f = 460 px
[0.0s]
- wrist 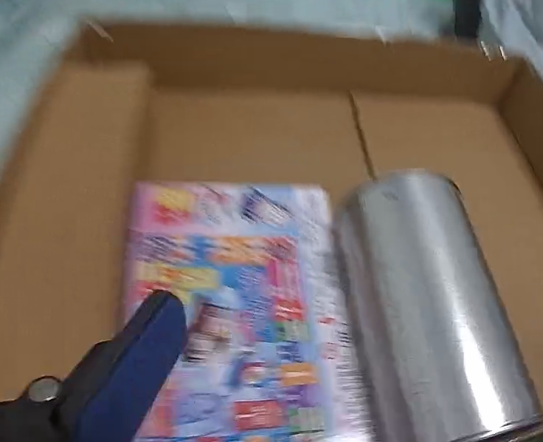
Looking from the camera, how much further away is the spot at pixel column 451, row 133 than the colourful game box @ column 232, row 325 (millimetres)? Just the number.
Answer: 160
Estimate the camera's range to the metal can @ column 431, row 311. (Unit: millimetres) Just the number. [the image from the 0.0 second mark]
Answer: 209
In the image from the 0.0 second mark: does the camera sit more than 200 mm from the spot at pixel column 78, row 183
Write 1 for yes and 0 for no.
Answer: 1
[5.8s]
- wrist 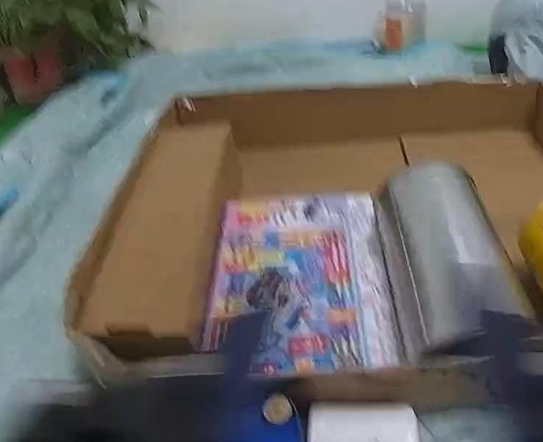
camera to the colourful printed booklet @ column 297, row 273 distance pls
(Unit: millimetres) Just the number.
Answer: 331
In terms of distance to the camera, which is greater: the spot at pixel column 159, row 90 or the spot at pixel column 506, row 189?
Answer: spot at pixel column 159, row 90
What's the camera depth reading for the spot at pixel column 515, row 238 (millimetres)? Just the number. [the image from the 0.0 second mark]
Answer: 330
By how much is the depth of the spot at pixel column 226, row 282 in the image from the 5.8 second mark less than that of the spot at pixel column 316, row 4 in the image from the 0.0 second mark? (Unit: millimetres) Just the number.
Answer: 269
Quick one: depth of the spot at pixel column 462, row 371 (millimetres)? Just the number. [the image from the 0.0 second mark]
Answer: 187
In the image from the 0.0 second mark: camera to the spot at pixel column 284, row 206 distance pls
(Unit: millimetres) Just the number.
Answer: 296
